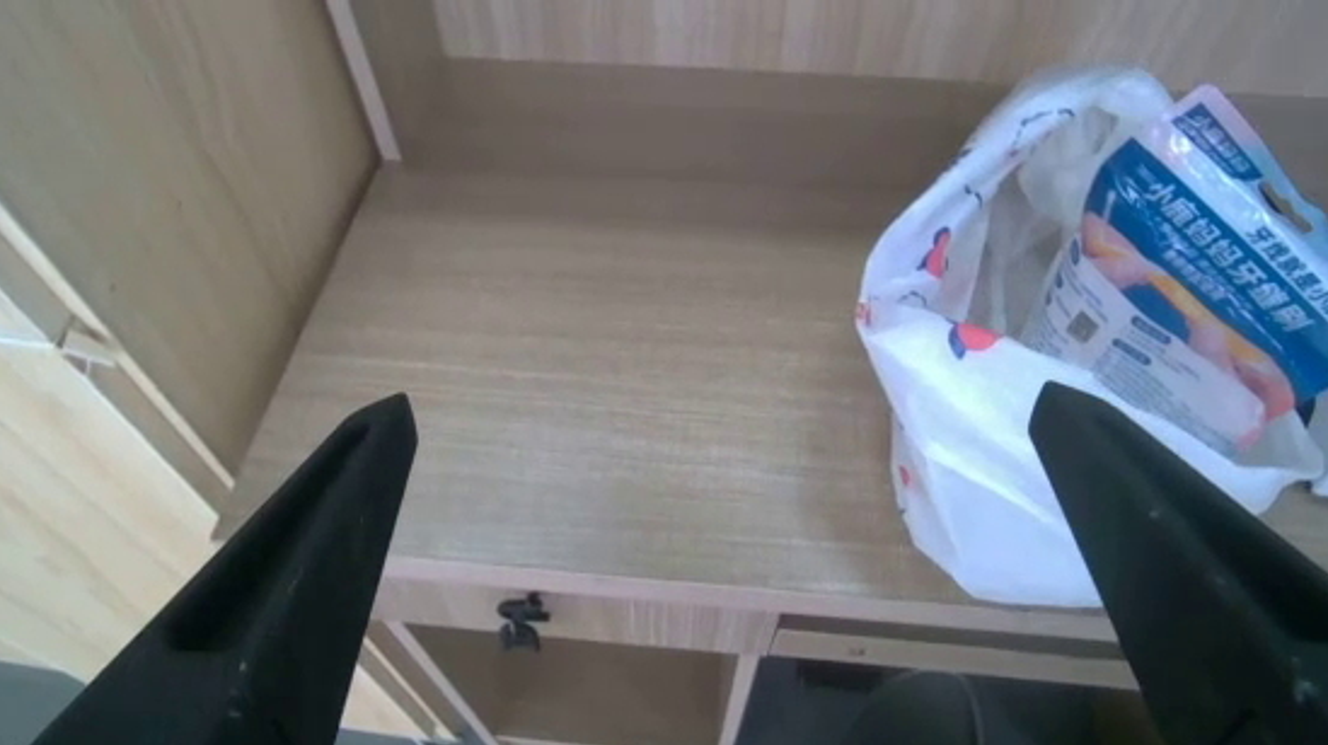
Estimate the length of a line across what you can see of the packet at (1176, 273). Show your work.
Actual size ≈ 13.8 cm
Edges: (1091, 186), (1301, 400)
Apparent size = √((1301 − 1091)² + (400 − 186)²) = 300 px
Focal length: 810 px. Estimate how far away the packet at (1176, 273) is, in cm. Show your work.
Depth = focal length × actual size ÷ apparent size = 810 × 13.8 ÷ 300 = 37.3 cm
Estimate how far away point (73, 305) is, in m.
0.376
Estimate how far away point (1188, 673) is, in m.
0.092
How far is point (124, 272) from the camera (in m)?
0.396
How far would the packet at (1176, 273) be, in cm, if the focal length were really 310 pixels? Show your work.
Depth = focal length × actual size ÷ apparent size = 310 × 13.8 ÷ 300 = 14.3 cm
